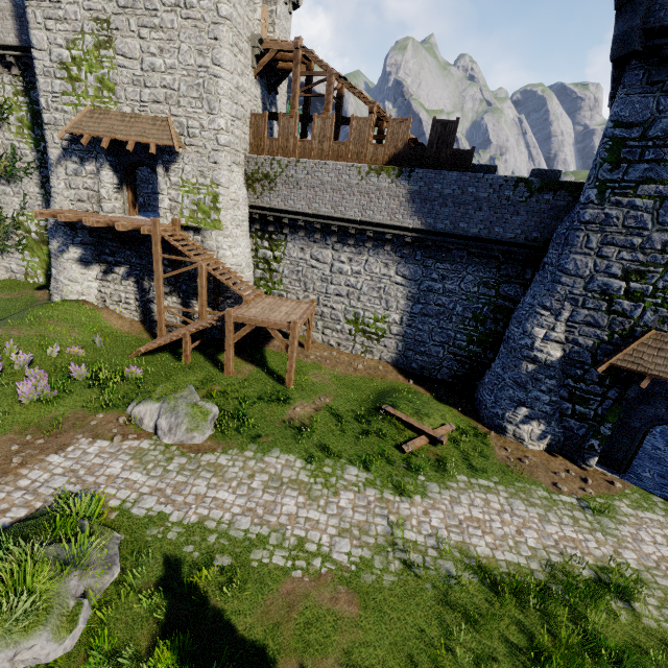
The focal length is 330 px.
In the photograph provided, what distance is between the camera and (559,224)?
1381cm

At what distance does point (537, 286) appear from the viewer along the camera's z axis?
44.5ft

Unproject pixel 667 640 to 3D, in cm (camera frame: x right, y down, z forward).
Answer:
(770, 707, 771)

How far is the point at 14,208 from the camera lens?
2202 centimetres

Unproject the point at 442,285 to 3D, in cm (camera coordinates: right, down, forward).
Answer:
(542, -243, 1675)

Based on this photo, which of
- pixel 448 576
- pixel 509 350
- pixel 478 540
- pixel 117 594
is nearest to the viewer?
pixel 117 594

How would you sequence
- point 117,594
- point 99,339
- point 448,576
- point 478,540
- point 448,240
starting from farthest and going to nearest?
point 99,339, point 448,240, point 478,540, point 448,576, point 117,594

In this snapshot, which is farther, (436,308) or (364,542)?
(436,308)

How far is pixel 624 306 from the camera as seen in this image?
38.6 feet

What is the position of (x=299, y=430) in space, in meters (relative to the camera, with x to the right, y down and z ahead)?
(-1.37, 3.78, 13.07)

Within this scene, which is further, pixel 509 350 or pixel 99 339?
pixel 99 339

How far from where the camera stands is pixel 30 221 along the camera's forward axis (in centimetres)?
2217

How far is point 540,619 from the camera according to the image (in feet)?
25.6

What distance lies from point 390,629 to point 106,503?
7.91m

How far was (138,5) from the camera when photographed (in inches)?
582

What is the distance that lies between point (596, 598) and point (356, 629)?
620 centimetres

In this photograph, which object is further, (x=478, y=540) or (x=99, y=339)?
(x=99, y=339)

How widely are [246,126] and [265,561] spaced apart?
19.7m

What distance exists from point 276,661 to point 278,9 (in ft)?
92.9

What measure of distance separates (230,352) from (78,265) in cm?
1154

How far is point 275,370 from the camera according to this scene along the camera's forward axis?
1694 centimetres

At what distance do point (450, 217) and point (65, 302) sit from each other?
21129 millimetres

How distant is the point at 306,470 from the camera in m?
11.2
